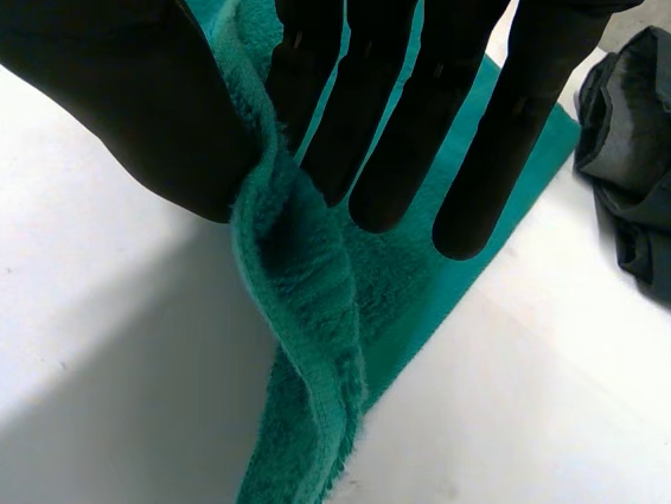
- Distance from camera: which is greater, the spot at (72, 191) or the spot at (608, 164)?
[1] the spot at (72, 191)
[2] the spot at (608, 164)
- 2
- Need depth of the spot at (525, 329) from the camera.
[1] 0.115 m
[2] 0.208 m
- 2
- distance from camera to the spot at (365, 278)?
[1] 0.076 m
[2] 0.117 m
[3] 0.180 m
[4] 0.049 m
- 3
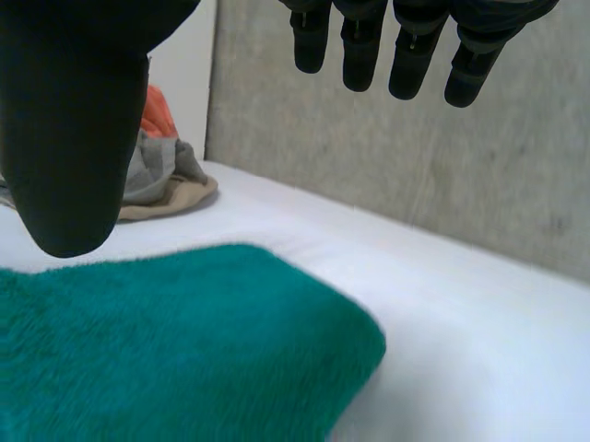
- Distance from camera: which is greater, the spot at (418, 316) or the spot at (387, 148)?
[1] the spot at (418, 316)
[2] the spot at (387, 148)
- 2
- Need depth of the spot at (393, 410) from the camera.
[1] 1.120 m
[2] 0.232 m
[3] 0.510 m
- 2
- distance from camera to the spot at (319, 104)?
[1] 1.616 m
[2] 3.521 m
[3] 0.341 m
[4] 0.742 m
- 4
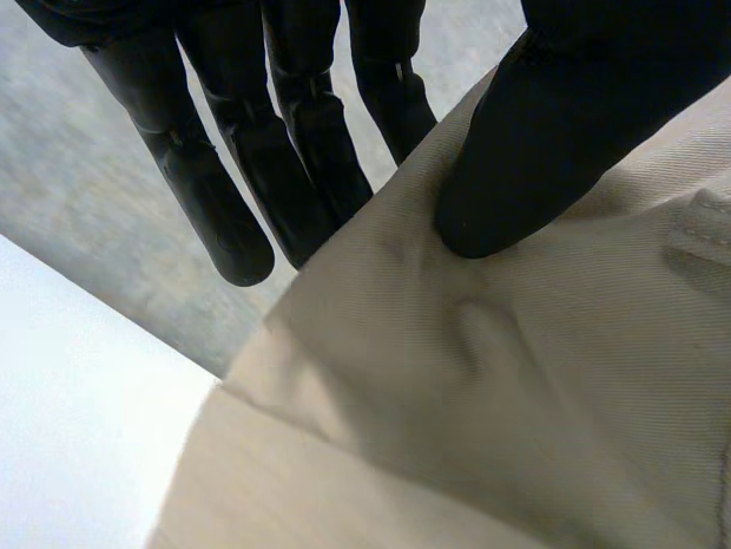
- Need depth of the spot at (231, 300) from the camera.
[1] 0.497 m
[2] 0.802 m
- 1
- distance from camera to the spot at (124, 254)?
[1] 1.283 m
[2] 0.771 m
[3] 0.464 m
[4] 2.134 m
- 3
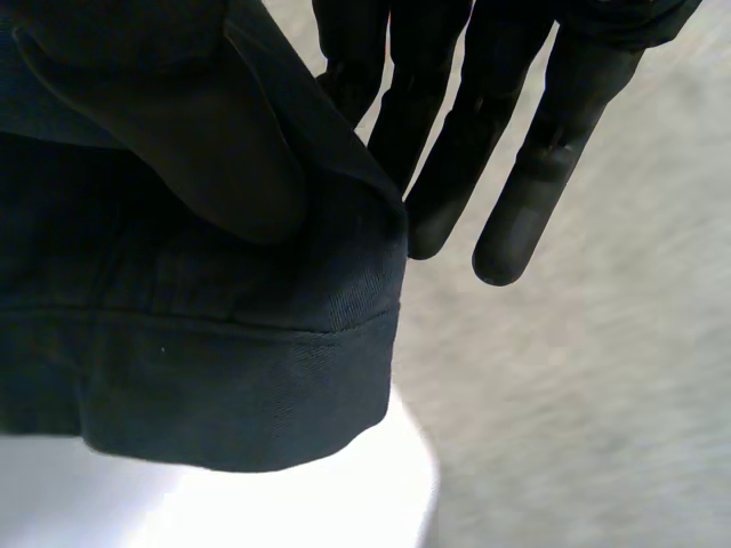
- Need depth of the spot at (426, 408) from the camera.
[1] 1.152 m
[2] 0.754 m
- 2
- distance from camera to the spot at (77, 529)?
[1] 0.071 m
[2] 0.144 m
[3] 0.292 m
- 3
